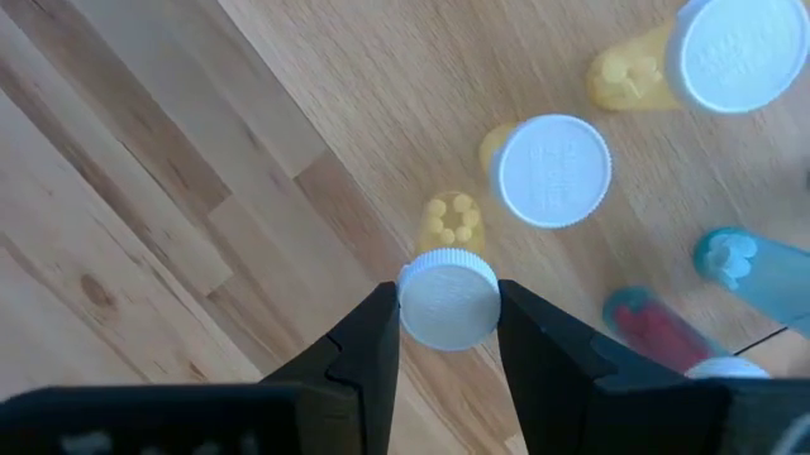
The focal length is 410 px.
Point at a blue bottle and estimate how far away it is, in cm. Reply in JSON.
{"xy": [746, 272], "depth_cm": 14.0}
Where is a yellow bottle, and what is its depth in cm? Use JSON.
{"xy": [448, 300], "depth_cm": 9.9}
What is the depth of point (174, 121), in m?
0.298
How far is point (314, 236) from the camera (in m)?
0.316
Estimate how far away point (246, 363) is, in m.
0.347
